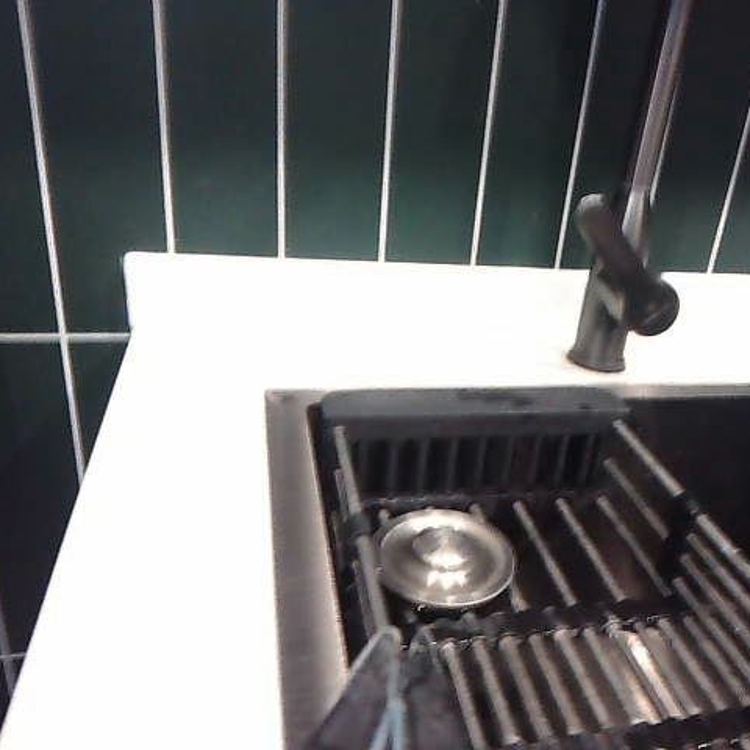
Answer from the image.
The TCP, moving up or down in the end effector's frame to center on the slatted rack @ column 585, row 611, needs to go 23.2cm down.
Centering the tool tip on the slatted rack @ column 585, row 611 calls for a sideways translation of 7.0cm to the right.
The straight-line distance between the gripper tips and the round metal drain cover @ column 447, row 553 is 32.1cm.
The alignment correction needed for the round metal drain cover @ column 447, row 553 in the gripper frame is 0.9cm to the left and 20.9cm down.
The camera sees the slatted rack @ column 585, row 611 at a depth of 40.3cm.
